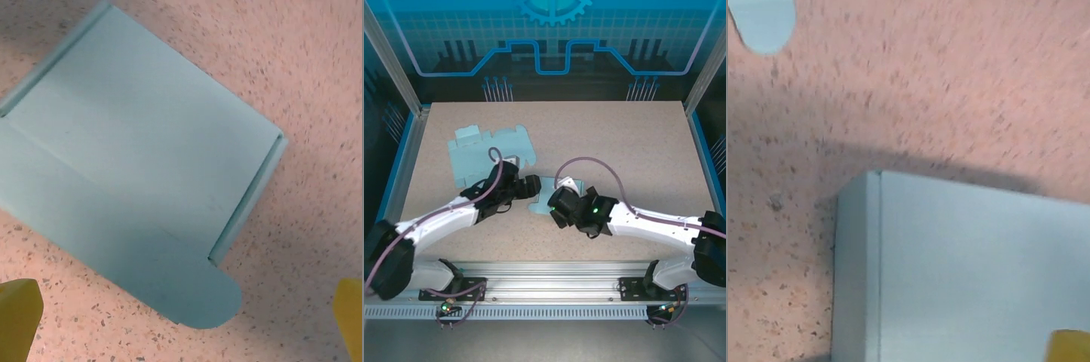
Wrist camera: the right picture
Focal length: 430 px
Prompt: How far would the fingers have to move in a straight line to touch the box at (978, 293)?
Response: 11.7cm

